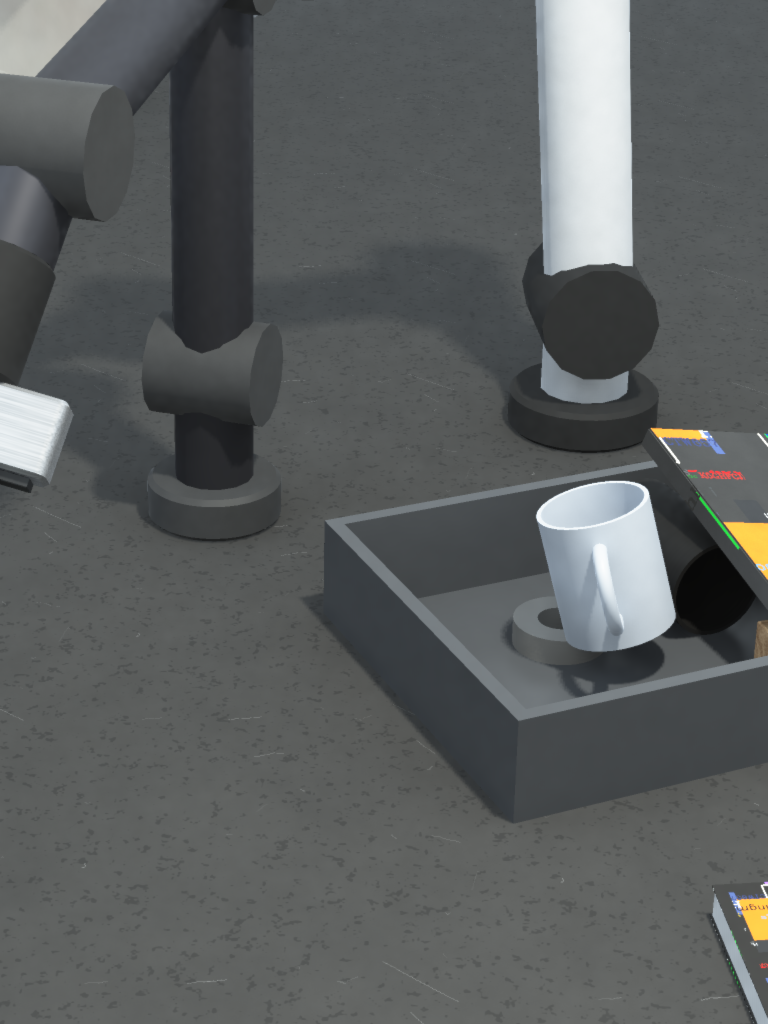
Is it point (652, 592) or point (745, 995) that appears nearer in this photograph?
point (745, 995)

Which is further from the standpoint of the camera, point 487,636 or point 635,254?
point 635,254

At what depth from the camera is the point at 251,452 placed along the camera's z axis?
6.241 ft

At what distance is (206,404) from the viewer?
1.851m

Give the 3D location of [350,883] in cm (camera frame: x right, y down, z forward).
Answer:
(-2.0, 22.3, 148.3)

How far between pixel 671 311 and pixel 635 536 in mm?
726

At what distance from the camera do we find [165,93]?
2955mm

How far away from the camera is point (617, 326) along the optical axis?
6.594 feet

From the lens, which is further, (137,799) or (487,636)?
(487,636)

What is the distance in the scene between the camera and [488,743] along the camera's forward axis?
1.559 metres

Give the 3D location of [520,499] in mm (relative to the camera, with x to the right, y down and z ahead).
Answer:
(100, -9, 1808)

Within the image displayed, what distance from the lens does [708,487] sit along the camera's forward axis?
1739 mm

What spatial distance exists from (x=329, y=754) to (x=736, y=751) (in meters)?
0.265

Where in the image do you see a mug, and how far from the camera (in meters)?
[606,566], 1.627 meters

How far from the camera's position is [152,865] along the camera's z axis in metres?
1.496

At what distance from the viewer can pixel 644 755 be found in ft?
5.146

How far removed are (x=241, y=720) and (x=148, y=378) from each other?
324 mm

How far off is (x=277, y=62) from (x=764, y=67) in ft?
2.014
